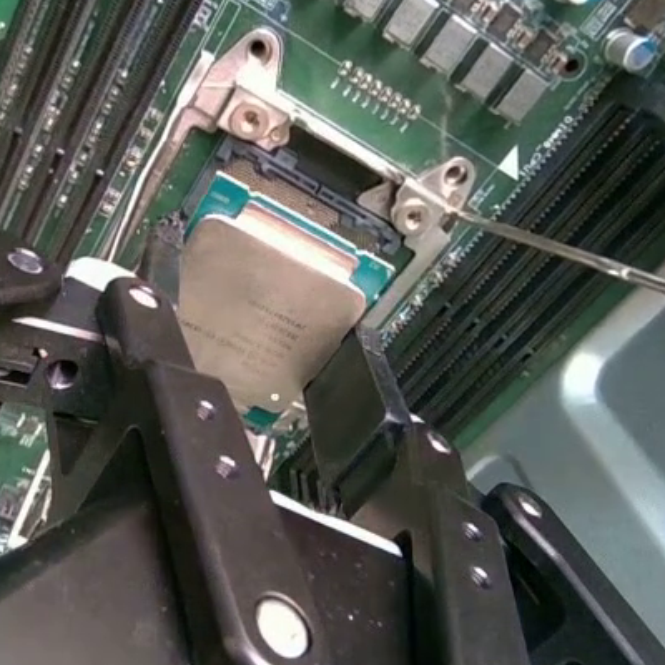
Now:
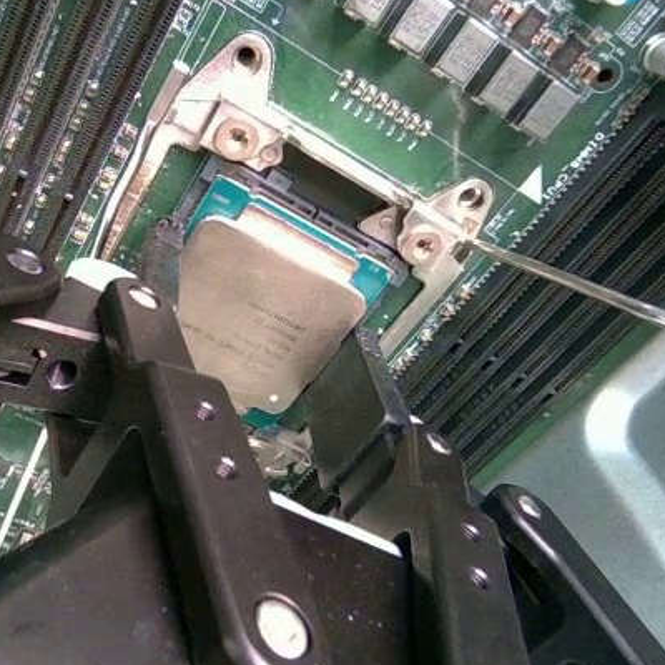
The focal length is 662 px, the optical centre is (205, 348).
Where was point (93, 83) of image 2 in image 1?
[124, 72]
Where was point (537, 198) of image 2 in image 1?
[515, 175]
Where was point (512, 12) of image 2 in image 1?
[490, 10]
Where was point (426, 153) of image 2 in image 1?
[416, 135]
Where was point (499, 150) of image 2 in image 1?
[480, 132]
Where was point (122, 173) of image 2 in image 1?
[147, 152]
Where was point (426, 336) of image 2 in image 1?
[417, 301]
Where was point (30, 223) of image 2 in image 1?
[64, 198]
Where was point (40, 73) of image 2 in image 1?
[77, 63]
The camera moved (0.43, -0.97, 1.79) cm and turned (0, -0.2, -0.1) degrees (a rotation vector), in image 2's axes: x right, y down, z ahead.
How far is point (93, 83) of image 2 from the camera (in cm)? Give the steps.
In image 1: (124, 72)
Lens distortion: small
Without the rotation = (124, 72) rotated by (0, 0.2, 0.1) degrees = (127, 72)
Disparity in x = 127 - 93 = 34 px
Pixels from centre = 127 - 205 = -78 px
Depth = (focal length * move right - pixels from centre * move ahead) / disparity = (662 * 0.43 - (-78) * 1.79) / 34 = (284.66 - (-139.62)) / 34 = 424.28 / 34 = 12.5 cm
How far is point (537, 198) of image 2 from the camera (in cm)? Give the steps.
In image 1: (515, 175)
Lens distortion: small
Without the rotation = (515, 175) rotated by (0, 0.2, 0.1) degrees = (518, 175)
Disparity in y = 175 - 198 = -23 px
Pixels from centre = 175 - 348 = -173 px
Depth = (focal length * move down - pixels from centre * move ahead) / disparity = (662 * (-0.97) - (-173) * 1.79) / (-23) = (-642.14 - (-309.67)) / (-23) = -332.47 / (-23) = 14.5 cm
